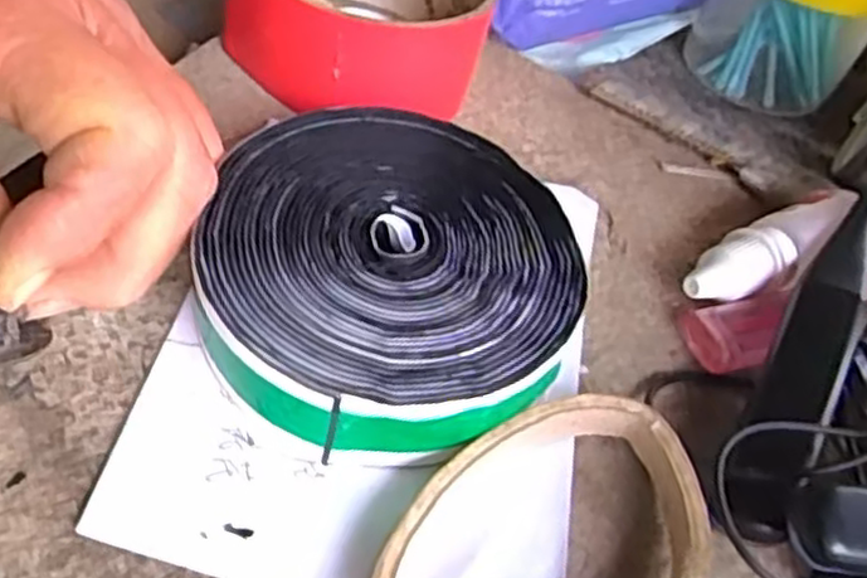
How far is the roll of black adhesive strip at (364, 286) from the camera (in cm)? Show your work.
Opposite edges: (192, 286), (587, 286)
Physical size ≈ 9.9 cm
Apparent size = 587 − 192 = 395 px
Focal length ≈ 880 px
Depth = focal length × physical size ÷ apparent size = 880 × 9.9 ÷ 395 = 22.1 cm
